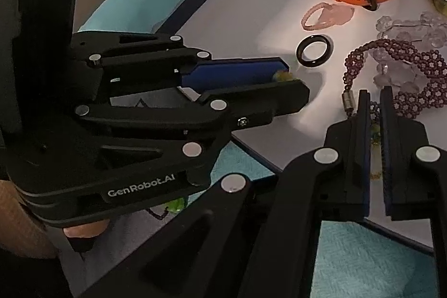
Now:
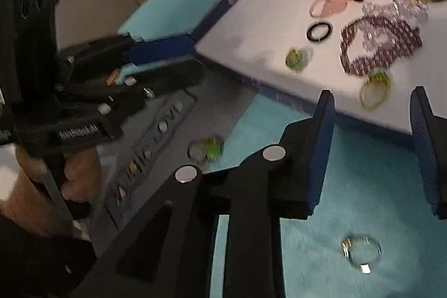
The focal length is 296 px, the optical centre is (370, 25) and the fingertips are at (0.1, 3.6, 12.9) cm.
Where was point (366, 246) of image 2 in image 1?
out of view
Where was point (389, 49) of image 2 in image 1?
[413, 95]
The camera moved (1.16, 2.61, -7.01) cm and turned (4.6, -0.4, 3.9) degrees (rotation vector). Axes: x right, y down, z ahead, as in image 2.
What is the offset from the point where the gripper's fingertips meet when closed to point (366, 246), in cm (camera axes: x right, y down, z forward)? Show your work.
Match in image 1: out of view, so can't triangulate
Depth ≈ 12.2 cm
Right of the camera ≈ -0.2 cm
Down from the camera ≈ 11.5 cm
Offset = (right, down, depth) - fingertips = (-0.2, 11.5, 12.2) - (0.1, 3.6, 12.9) = (-0.3, 7.9, -0.7) cm
Between the fingers? no
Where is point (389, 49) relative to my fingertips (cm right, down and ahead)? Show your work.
Match in image 1: (413, 95)
Lens distortion: small
Corrected for the turn = (413, 95) rotated by (-4.6, 0.4, -3.9) degrees = (422, 117)
Parallax in y = 117 - 49 = 68 px
Pixels from centre = 117 - 25 = 92 px
Depth = (focal length * move down - pixels from centre * move ahead) / parallax = (296 * 2.61 - 92 * (-7.01)) / 68 = (772.56 - (-644.92)) / 68 = 1417.48 / 68 = 20.8 cm
Right of the camera = (x - centre x) * depth / focal length = (389 - 370) * 20.8 / 296 = 1.3 cm
Down from the camera = (y - centre y) * depth / focal length = (49 - 25) * 20.8 / 296 = 1.7 cm
Offset = (right, down, depth) - fingertips = (1.3, 1.7, 20.8) - (0.1, 3.6, 12.9) = (1.2, -1.9, 7.9) cm
Between the fingers? no
